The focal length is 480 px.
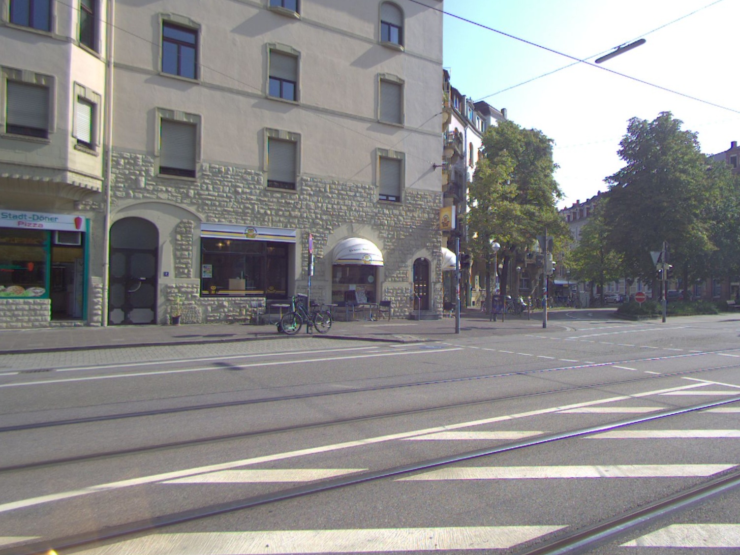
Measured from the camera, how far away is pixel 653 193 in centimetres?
2959

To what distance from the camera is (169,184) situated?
17.7 m

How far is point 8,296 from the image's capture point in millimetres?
15507

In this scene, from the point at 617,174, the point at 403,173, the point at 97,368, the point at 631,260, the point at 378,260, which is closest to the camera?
the point at 97,368

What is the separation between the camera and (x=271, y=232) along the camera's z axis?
19.4 m

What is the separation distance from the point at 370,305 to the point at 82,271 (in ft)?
34.8

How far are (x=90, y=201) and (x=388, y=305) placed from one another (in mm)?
11806

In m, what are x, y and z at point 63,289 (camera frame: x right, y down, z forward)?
(-11.23, 0.42, 18.72)

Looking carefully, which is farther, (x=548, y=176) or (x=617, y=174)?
(x=548, y=176)

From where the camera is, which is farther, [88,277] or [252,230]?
[252,230]

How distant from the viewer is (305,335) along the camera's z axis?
15491mm

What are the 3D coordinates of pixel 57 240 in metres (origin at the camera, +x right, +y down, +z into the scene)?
(-10.07, -1.14, 16.45)

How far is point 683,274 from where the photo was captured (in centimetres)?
4132

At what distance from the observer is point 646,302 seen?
2833 cm

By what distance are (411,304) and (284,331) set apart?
878cm

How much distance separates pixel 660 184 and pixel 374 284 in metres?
22.1

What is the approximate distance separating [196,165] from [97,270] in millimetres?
4798

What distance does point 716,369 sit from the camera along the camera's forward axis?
8.40 m

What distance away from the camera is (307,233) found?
1626 centimetres

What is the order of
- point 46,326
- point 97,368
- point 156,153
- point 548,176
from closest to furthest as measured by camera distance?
point 97,368
point 46,326
point 156,153
point 548,176

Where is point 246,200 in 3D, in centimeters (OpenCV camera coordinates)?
(-471, -285, 1897)

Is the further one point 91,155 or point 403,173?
point 403,173

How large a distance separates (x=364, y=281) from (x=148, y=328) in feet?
30.2
